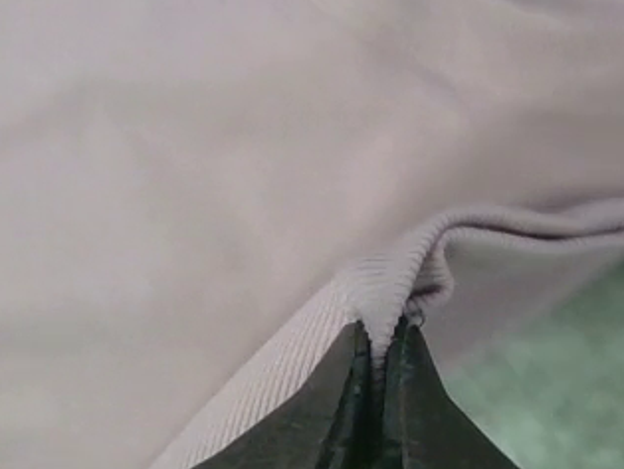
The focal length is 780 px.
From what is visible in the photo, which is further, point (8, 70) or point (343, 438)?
point (8, 70)

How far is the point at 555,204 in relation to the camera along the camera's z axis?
187 mm

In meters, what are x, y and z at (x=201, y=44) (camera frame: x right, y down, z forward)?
(-0.028, -0.048, 0.204)

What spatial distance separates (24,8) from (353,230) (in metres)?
0.104

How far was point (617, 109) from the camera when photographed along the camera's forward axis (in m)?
0.179

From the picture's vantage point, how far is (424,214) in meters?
0.197

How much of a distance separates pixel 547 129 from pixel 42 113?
13.3cm

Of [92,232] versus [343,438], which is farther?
[92,232]

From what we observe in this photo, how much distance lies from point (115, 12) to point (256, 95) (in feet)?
0.139

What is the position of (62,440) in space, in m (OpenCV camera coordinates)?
(-0.073, 0.061, 0.240)

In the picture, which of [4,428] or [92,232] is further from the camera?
[4,428]

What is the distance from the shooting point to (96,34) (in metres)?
0.210

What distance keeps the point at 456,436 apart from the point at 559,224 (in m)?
0.096

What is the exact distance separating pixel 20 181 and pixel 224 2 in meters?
0.077

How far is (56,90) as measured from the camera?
0.711ft

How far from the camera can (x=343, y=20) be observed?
19.3 centimetres

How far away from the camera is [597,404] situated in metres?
0.195

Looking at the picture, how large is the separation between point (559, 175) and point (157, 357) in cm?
12.1

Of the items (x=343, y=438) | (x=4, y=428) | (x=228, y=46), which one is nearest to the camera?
(x=343, y=438)

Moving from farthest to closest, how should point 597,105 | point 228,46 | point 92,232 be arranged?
point 92,232, point 228,46, point 597,105

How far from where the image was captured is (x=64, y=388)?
23.6 centimetres

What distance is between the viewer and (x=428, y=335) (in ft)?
0.614

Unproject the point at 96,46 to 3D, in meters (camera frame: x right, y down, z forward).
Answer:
(-0.055, -0.049, 0.211)
